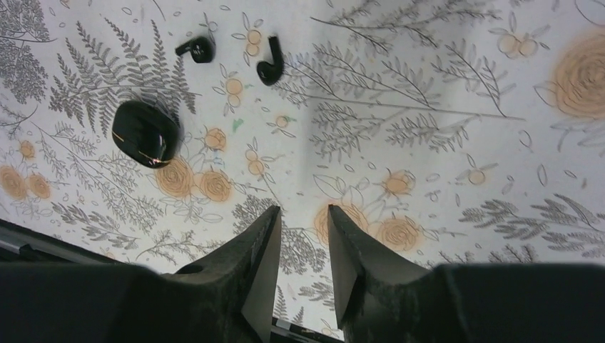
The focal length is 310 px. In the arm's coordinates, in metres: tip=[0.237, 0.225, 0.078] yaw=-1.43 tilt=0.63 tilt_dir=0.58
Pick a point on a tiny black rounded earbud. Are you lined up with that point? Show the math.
Tiny black rounded earbud: pixel (198, 46)
Spot straight below the gripper: (336, 169)
Error right in the picture ≈ -0.094 m
Error up in the picture ≈ 0.083 m
Picture right, in the arm's axes = (cos(yaw), sin(yaw)) = (cos(-1.43), sin(-1.43)) = (0.140, -0.990)
Picture up, in the arm's axes = (-sin(yaw), cos(yaw)) = (0.990, 0.140)
Move = error right × picture right + error up × picture up = -0.094 × (0.140, -0.990) + 0.083 × (0.990, 0.140) = (0.069, 0.105) m
New position = tip + move = (0.237, 0.225) + (0.069, 0.105) = (0.306, 0.330) m
Distance to move = √(0.069² + 0.105²) = 0.126 m
Lined up (within 0.02 m)? 0.126 ≥ 0.02, so no
